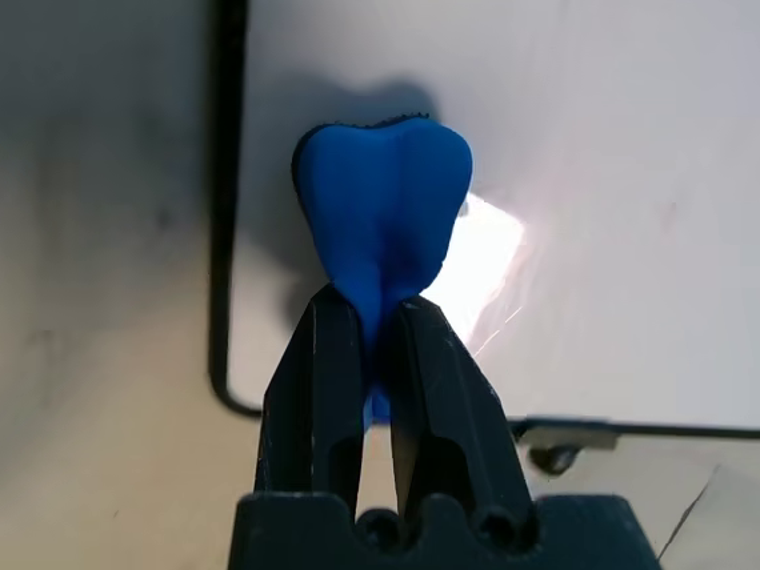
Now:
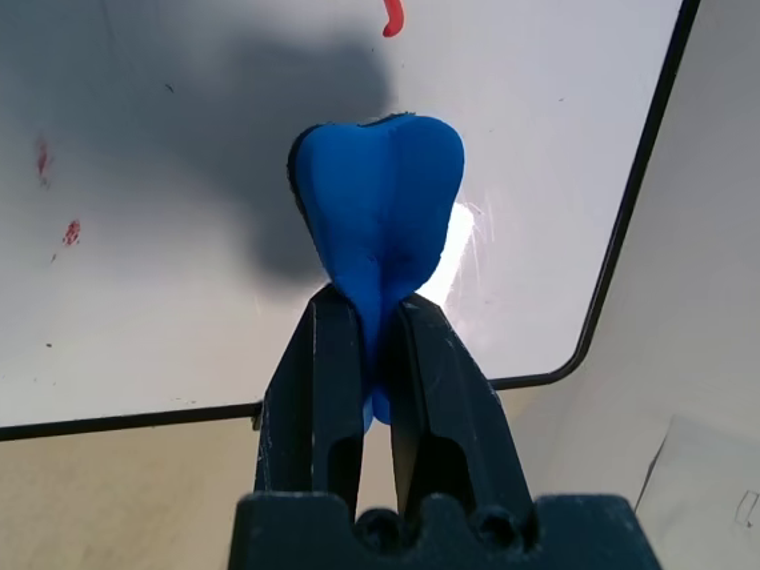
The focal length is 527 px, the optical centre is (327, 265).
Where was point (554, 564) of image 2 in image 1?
on the gripper
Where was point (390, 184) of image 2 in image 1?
moved
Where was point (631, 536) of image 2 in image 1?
on the gripper
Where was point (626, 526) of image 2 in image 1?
on the gripper
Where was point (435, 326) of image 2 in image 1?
on the gripper
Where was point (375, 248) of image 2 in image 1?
moved
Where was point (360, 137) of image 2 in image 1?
moved
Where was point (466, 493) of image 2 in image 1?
on the gripper
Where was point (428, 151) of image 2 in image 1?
on the gripper
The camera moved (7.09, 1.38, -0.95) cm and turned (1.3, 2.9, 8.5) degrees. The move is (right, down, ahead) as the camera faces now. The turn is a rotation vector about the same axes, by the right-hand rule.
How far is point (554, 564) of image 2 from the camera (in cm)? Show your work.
Same point in image 1: it moves with the camera, so can't triangulate
Depth: about 6.0 cm
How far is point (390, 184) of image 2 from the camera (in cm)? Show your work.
Same point in image 1: it moved, so can't triangulate
Depth: about 10.7 cm
